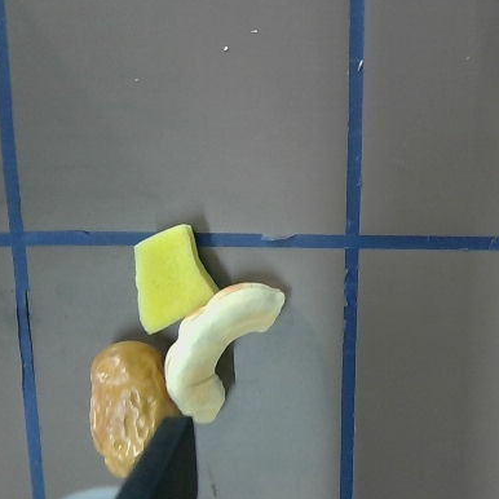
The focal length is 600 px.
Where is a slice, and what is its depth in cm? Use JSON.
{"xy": [175, 285], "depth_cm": 42.1}
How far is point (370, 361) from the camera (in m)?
0.44
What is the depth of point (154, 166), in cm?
42.7
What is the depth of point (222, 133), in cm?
42.3
